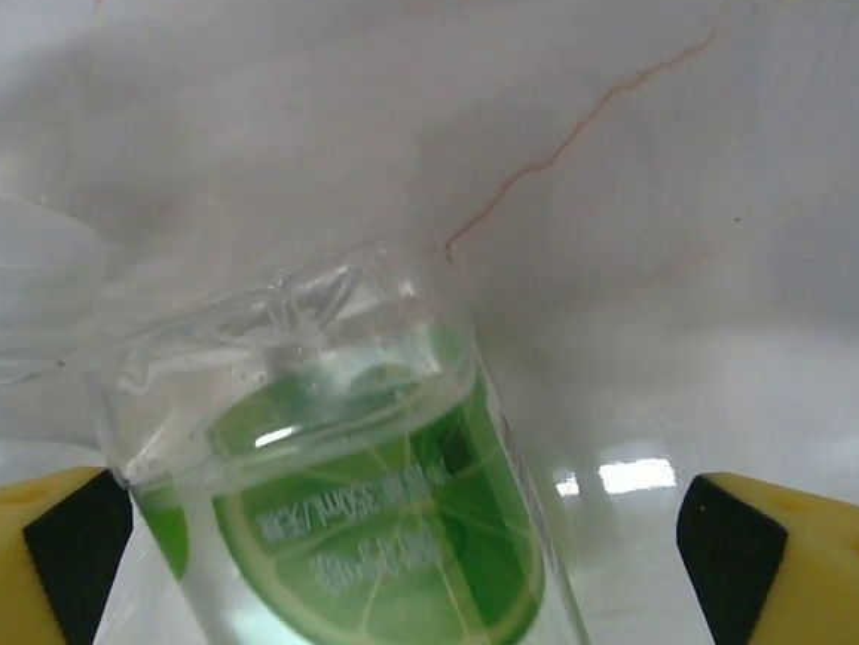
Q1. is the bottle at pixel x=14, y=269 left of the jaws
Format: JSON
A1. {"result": true}

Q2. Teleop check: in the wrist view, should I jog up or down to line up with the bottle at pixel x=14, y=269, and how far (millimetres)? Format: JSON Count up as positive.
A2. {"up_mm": 14}

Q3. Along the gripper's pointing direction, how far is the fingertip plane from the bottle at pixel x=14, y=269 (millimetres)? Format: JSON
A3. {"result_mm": 56}

